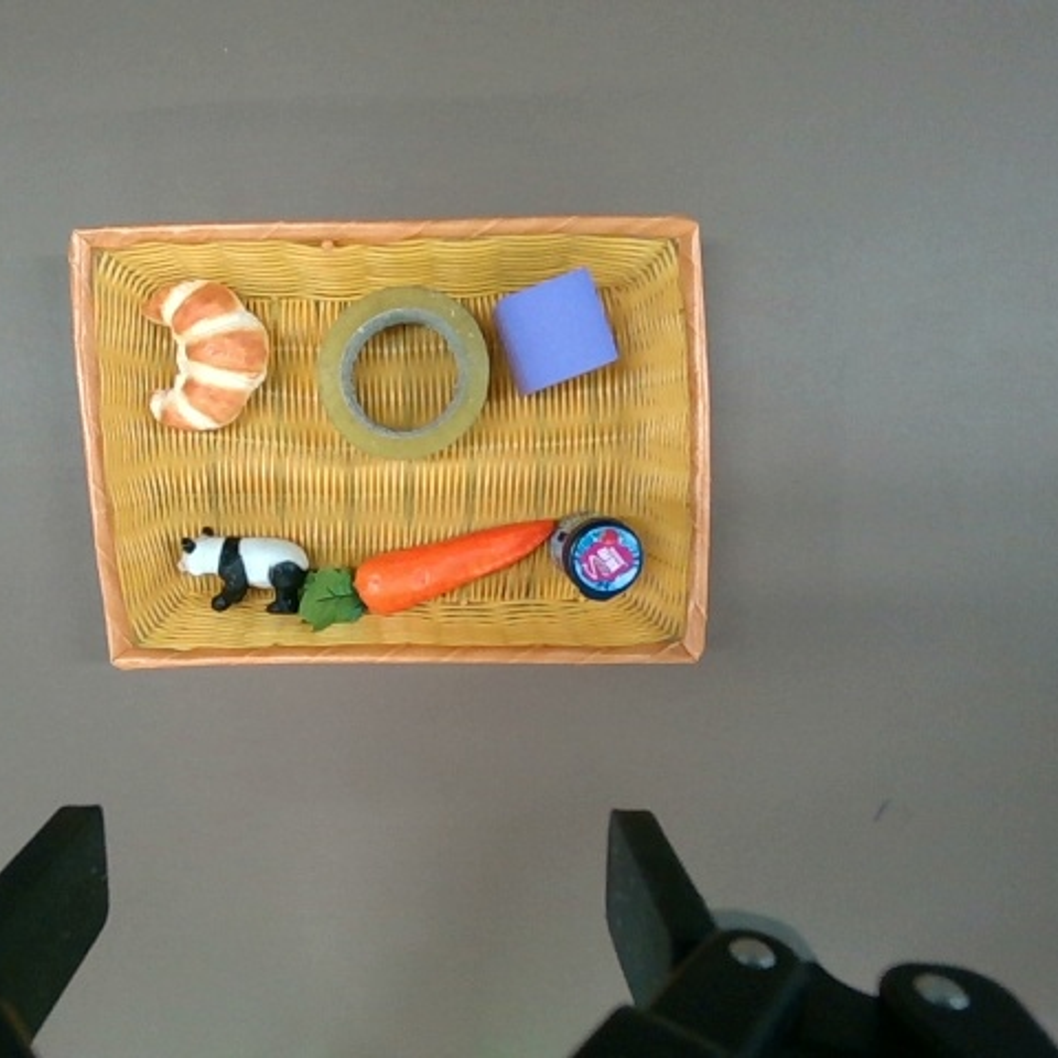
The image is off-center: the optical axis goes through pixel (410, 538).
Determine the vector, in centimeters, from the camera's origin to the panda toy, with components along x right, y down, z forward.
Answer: (-11.5, 1.6, 59.2)
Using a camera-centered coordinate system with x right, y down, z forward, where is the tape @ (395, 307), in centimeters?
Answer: (-0.9, -14.8, 54.7)
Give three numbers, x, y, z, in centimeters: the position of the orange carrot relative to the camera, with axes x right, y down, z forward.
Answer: (-0.3, 2.7, 58.7)
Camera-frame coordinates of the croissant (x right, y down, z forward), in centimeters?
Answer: (-12.4, -12.8, 55.4)
